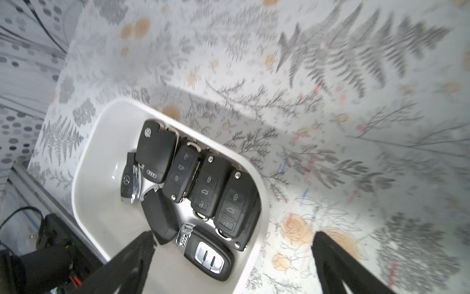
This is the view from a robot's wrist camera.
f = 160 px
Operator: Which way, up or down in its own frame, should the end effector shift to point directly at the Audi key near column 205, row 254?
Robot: Down
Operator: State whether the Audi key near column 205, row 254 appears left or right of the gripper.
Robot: Left
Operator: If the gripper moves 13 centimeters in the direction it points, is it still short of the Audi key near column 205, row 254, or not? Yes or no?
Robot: No
